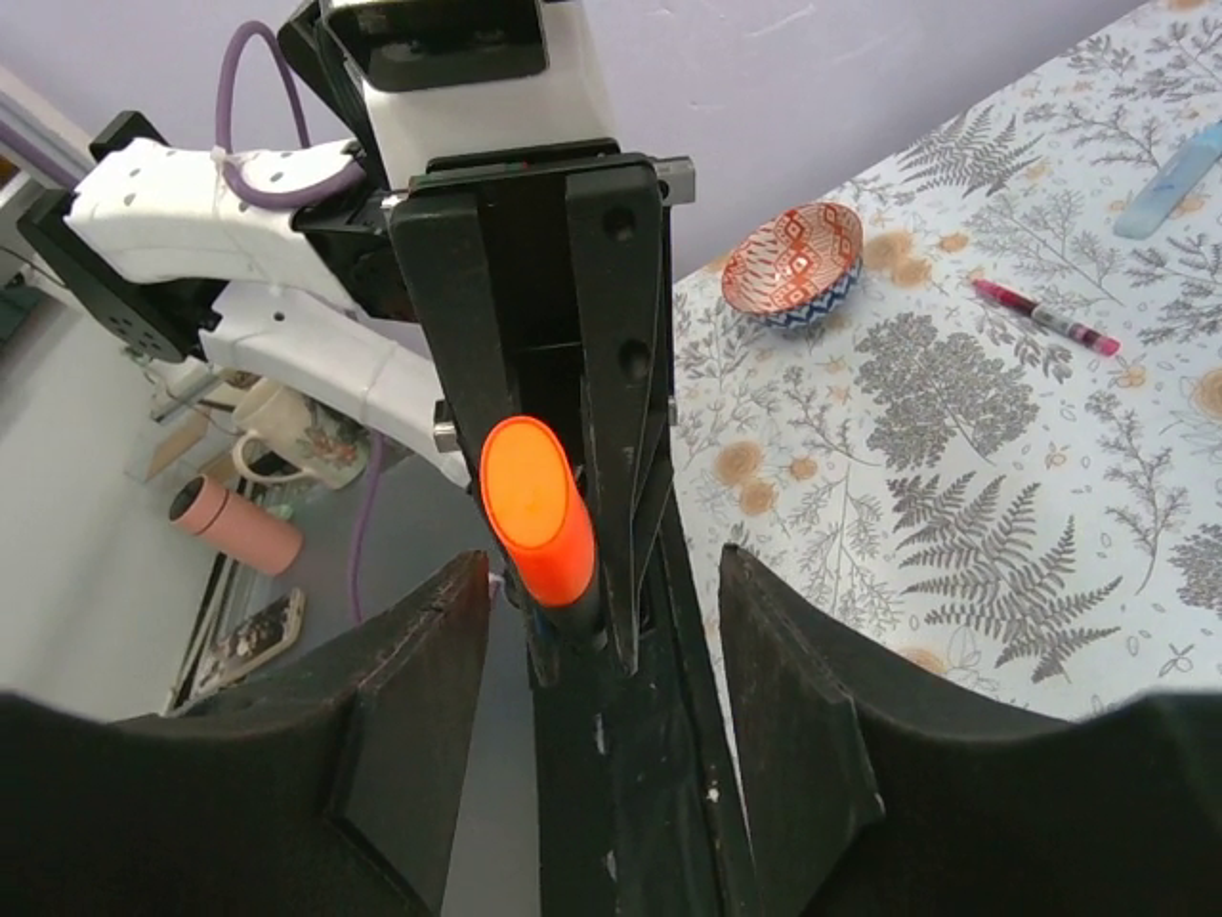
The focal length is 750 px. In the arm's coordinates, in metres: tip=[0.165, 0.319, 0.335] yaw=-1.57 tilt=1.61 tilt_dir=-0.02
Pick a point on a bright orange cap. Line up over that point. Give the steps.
Bright orange cap: pixel (531, 501)
Where the gripper would land: (604, 563)
Error right in the picture ≈ 0.004 m
Error up in the picture ≈ -0.006 m (measured in the arm's xy plane; from this camera angle, the point appears above the landing spot)
Picture right, in the arm's axes = (cos(yaw), sin(yaw)) = (cos(-1.57), sin(-1.57)) = (0.001, -1.000)
Picture up, in the arm's axes = (-sin(yaw), cos(yaw)) = (1.000, 0.001)
Move = error right × picture right + error up × picture up = 0.004 × (0.001, -1.000) + (-0.006) × (1.000, 0.001) = (-0.006, -0.004) m
Target = tip + move = (0.165, 0.319) + (-0.006, -0.004) = (0.159, 0.315) m
Length of the move = √((-0.006)² + (-0.004)²) = 0.007 m
Lined up already (within 0.02 m)? 0.007 < 0.02, so yes
